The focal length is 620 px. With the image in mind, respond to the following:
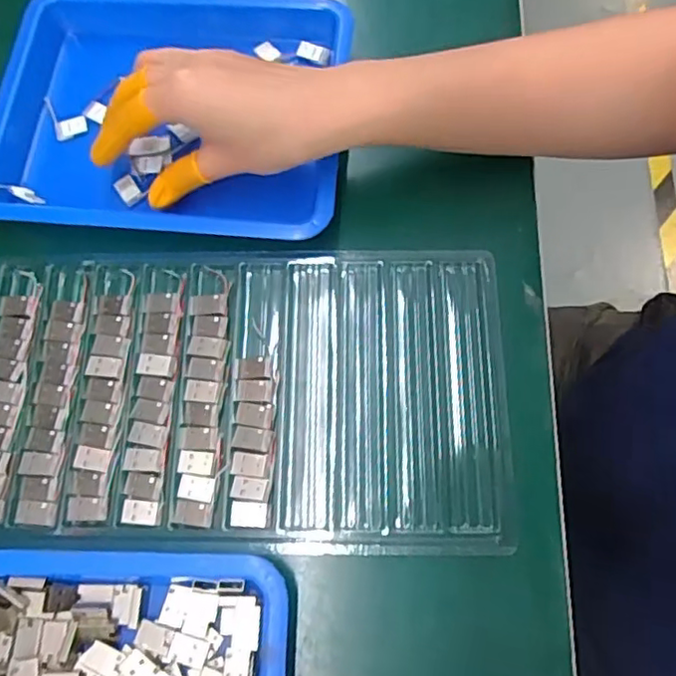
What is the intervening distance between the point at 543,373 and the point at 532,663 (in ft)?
0.470

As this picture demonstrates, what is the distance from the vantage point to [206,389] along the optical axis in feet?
1.114

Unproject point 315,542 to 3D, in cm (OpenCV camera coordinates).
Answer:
(-1.2, 10.3, 31.7)

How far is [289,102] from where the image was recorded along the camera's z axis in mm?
307

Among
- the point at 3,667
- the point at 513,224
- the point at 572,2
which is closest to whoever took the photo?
the point at 3,667

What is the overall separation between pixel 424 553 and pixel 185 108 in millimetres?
255

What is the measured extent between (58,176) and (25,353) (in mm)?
117

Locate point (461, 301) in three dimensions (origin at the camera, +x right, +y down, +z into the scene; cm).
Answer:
(7.1, -2.1, 35.4)

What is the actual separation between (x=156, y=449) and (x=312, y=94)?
0.202 meters

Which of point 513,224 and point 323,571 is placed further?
point 513,224

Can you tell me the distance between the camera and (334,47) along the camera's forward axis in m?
0.404

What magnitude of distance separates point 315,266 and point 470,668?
0.731 ft

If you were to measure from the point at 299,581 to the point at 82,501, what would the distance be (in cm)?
12.0

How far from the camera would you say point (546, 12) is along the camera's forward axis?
1.682m

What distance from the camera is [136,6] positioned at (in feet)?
1.323

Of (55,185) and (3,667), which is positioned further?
(55,185)

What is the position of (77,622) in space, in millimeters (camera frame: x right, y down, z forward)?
(-126, 137, 303)

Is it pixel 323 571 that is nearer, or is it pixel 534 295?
pixel 323 571

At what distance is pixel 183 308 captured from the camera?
35.4 centimetres

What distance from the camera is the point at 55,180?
0.386 m

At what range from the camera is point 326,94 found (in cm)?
31.1

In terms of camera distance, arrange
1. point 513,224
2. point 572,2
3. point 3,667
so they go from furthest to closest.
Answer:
point 572,2 > point 513,224 > point 3,667

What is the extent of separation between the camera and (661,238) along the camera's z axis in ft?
3.818
